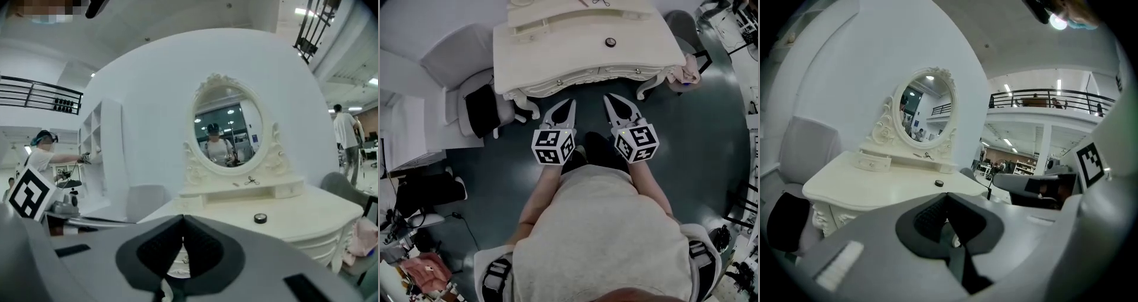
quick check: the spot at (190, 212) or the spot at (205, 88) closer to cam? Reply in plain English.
Of the two, the spot at (190, 212) and the spot at (205, 88), the one nearest the camera is the spot at (190, 212).

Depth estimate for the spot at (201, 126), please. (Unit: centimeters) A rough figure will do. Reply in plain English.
In this image, the depth of the spot at (201, 126) is roughly 75 centimeters.

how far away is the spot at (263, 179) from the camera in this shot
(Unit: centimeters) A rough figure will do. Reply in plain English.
Relative to the camera, the spot at (263, 179) sits at a depth of 53 centimeters.

